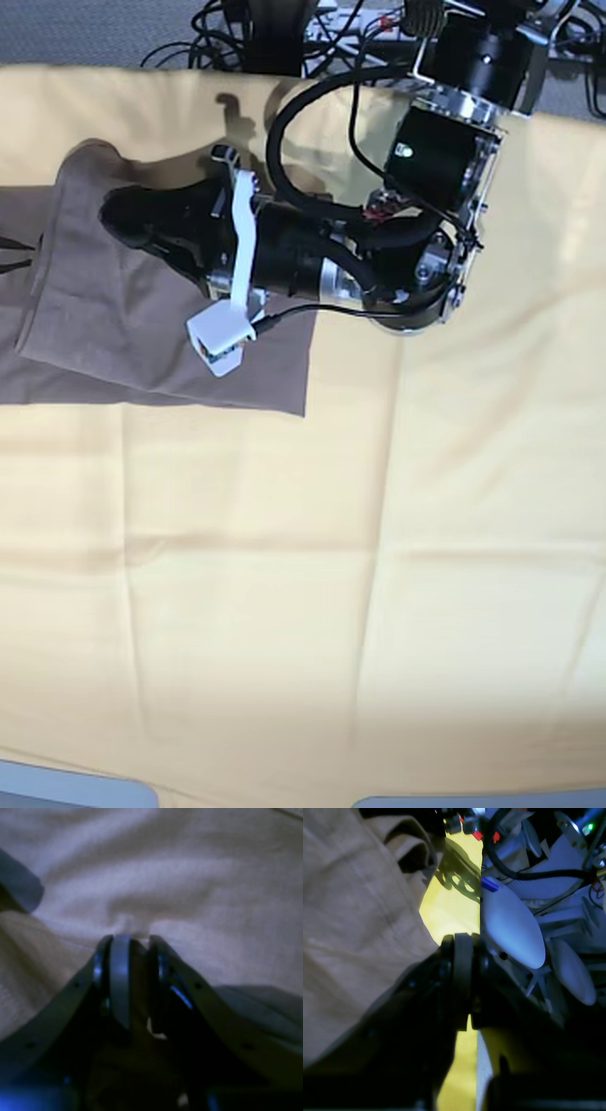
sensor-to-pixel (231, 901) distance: 11 centimetres.
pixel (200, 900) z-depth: 11 centimetres.
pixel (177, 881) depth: 11 centimetres.
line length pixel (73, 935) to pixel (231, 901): 8 centimetres.
